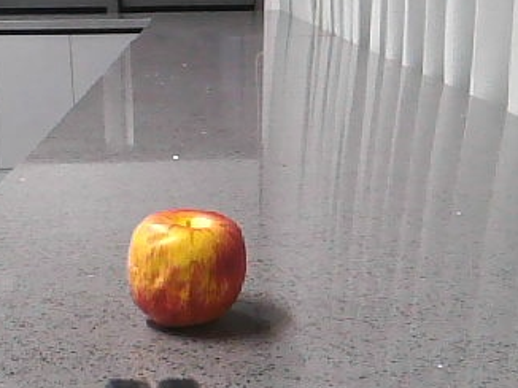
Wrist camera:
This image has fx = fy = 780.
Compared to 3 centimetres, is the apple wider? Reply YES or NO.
YES
